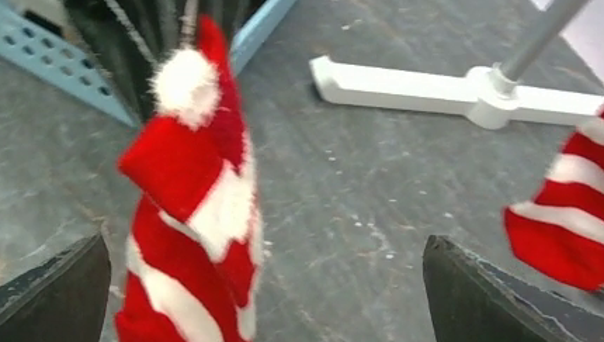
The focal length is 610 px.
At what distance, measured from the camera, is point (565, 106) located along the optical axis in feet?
2.02

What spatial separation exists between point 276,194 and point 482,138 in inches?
9.07

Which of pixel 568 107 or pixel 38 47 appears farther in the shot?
pixel 568 107

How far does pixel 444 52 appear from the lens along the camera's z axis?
63.7 centimetres

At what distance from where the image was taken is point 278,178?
43.8 centimetres

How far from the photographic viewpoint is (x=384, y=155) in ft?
1.63

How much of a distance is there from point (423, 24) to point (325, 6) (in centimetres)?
11.7

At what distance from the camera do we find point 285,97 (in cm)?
49.9

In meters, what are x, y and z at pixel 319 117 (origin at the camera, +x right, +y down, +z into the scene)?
(0.014, -0.043, 0.498)

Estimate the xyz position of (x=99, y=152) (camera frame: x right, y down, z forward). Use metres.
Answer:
(-0.134, -0.012, 0.395)

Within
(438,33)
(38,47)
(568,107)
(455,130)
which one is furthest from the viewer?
(438,33)

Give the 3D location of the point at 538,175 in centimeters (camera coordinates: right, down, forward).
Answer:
(21.2, 0.4, 55.5)

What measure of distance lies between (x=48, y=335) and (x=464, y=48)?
0.61 metres

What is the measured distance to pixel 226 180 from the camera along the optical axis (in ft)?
0.52

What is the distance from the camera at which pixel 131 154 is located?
14.6 centimetres

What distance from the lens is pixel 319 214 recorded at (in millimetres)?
430

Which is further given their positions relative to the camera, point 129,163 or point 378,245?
point 378,245

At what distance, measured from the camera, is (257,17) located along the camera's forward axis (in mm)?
412

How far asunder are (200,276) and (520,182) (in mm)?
429

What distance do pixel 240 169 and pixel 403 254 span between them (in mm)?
289

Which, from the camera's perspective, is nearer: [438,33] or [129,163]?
[129,163]

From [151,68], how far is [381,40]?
0.44 m

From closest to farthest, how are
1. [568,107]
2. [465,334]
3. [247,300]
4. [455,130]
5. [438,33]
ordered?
[465,334] → [247,300] → [455,130] → [568,107] → [438,33]
